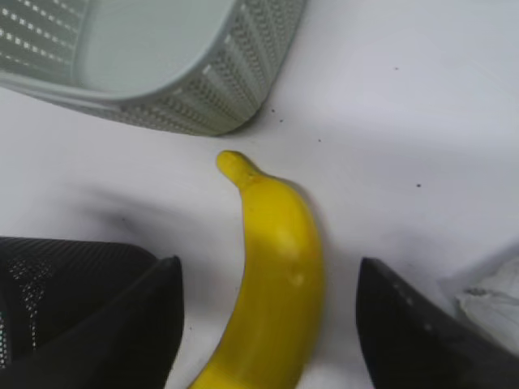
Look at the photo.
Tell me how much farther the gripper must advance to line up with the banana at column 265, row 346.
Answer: Roughly 27 mm
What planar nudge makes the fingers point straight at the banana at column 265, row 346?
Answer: Left 1 mm, then down 44 mm
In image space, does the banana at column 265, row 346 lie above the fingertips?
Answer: No
